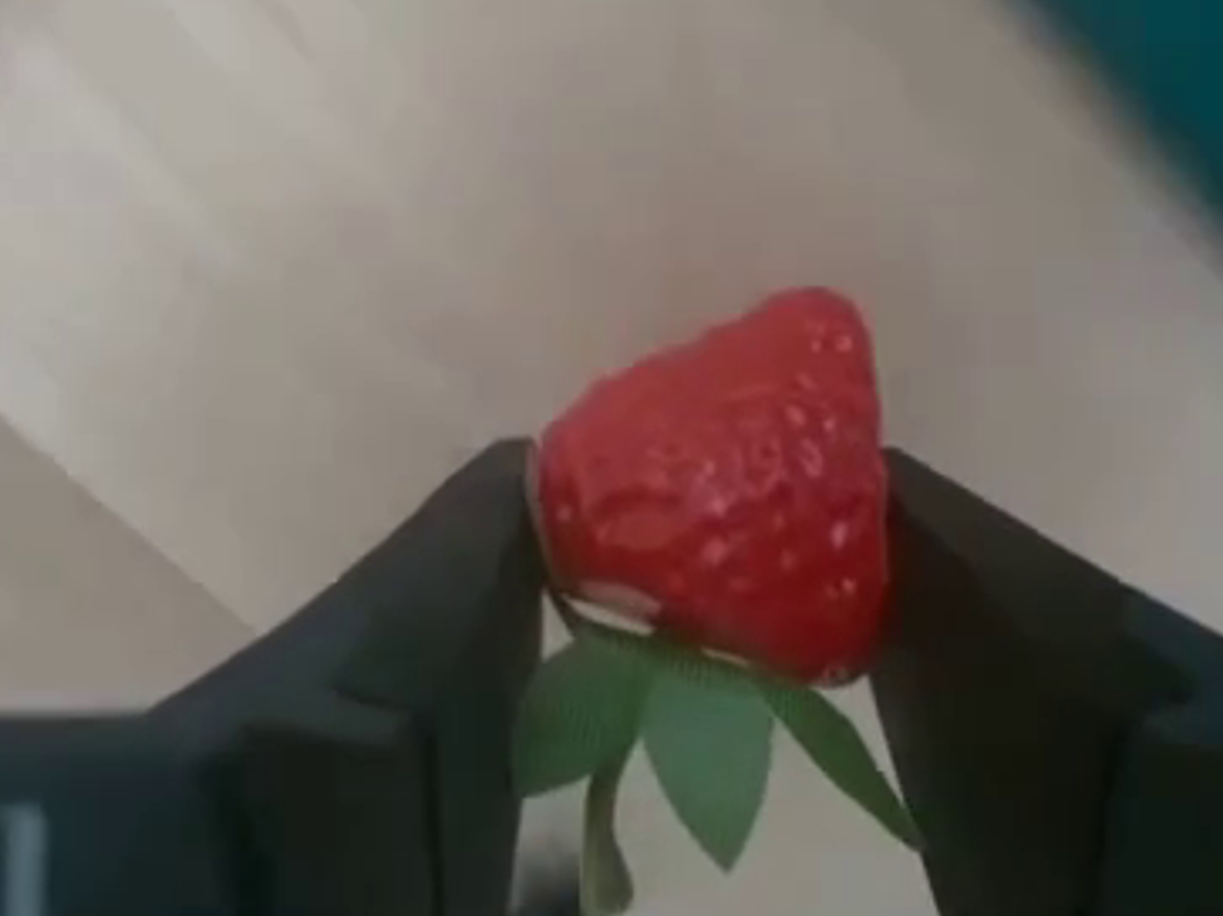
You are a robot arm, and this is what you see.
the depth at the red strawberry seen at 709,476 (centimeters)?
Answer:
From the viewpoint of this photo, the red strawberry seen at 709,476 is 8.7 cm away.
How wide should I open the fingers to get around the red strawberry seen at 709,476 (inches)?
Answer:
The real width of the red strawberry seen at 709,476 is roughly 1.2 in.
